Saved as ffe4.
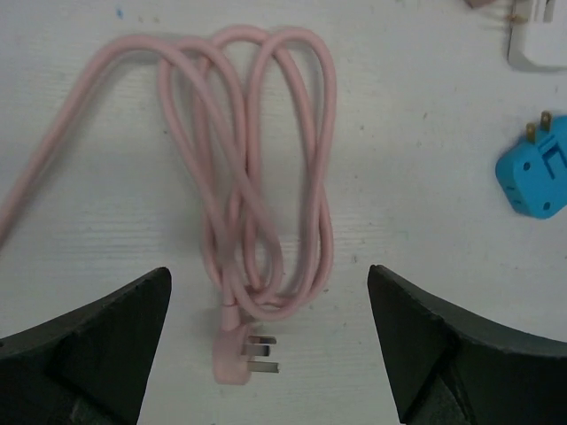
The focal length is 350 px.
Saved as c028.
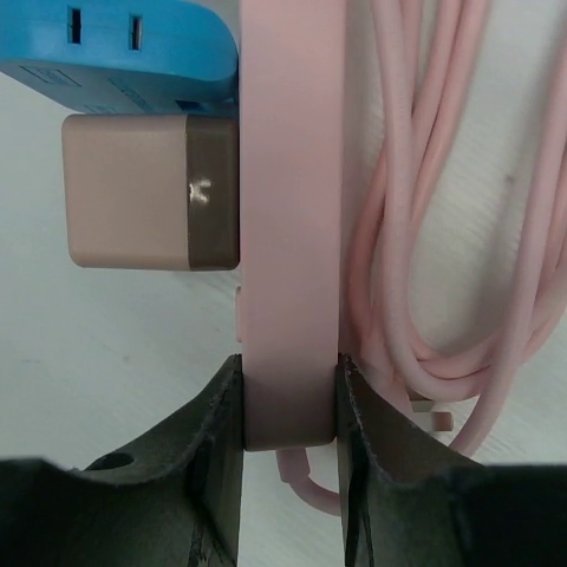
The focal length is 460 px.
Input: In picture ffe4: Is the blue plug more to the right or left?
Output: Right.
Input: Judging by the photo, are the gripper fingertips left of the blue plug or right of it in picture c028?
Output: Right.
